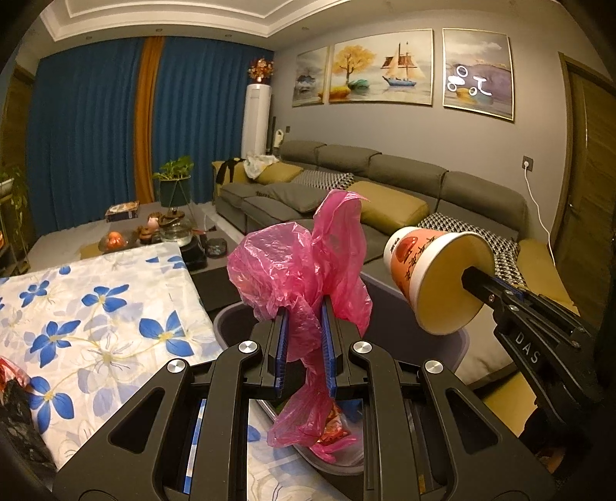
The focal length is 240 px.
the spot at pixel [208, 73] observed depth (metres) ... 2.3
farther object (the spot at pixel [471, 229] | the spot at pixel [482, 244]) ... spot at pixel [471, 229]
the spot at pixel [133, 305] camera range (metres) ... 0.3
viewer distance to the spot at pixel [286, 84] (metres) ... 2.7
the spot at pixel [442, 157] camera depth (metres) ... 1.5
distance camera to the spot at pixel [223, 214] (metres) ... 2.4
